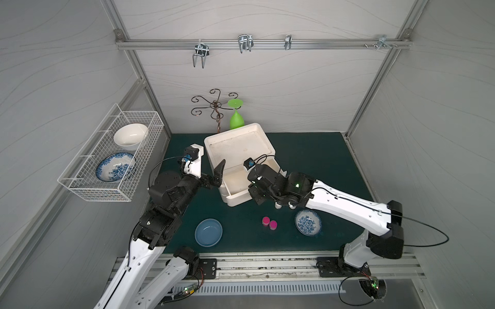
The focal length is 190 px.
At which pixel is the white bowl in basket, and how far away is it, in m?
(130, 136), 0.747 m
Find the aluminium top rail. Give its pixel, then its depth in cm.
(258, 44), 81.3 cm
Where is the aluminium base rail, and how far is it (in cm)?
(228, 267), 75.9 cm
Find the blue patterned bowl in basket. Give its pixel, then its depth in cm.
(116, 166), 66.3 cm
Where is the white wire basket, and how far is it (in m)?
(109, 163), 0.648 m
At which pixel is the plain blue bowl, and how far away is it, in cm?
(208, 232), 82.1 cm
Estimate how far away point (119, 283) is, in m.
0.393
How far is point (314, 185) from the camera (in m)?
0.475
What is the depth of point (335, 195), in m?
0.454
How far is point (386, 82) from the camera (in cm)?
95.1
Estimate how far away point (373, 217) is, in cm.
42.6
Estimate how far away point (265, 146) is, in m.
0.854
